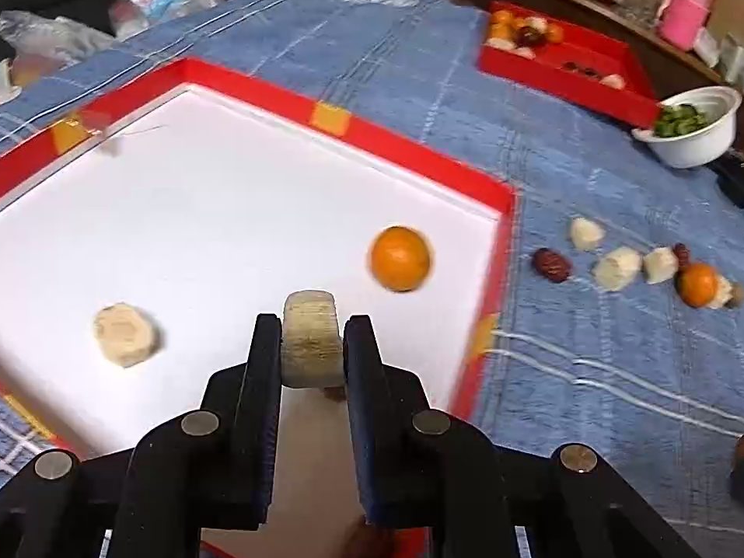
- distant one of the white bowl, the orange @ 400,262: white bowl
